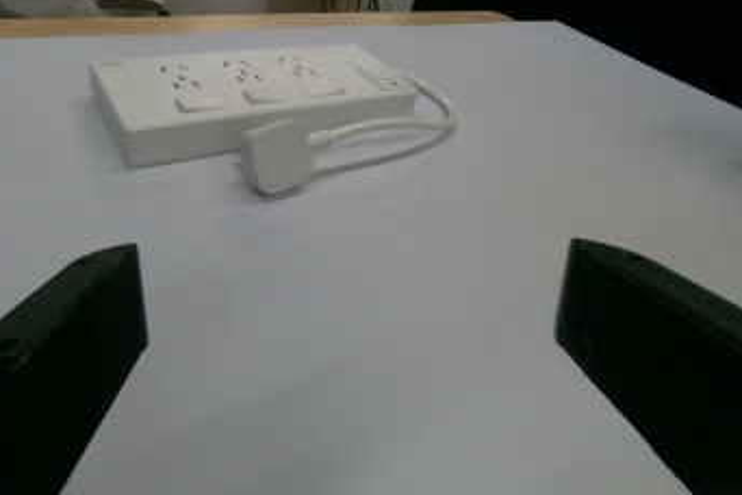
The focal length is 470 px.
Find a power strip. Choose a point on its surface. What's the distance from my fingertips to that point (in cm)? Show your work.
Where the fingertips would meet: at (342, 266), depth: about 11.4 cm
Power strip: at (181, 103), depth: about 27.4 cm
Forward = object depth - fingertip depth = 27.4 - 11.4 = 16.0 cm
Right of the fingertips: about -8.0 cm
Down from the fingertips: about -8.4 cm
Total distance = sqrt(forward^2 + right^2 + down^2) = sqrt(16.0^2 + (-8.0)^2 + (-8.4)^2) = 19.8 cm
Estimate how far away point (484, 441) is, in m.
0.179
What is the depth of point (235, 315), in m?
0.205
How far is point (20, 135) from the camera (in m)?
0.275
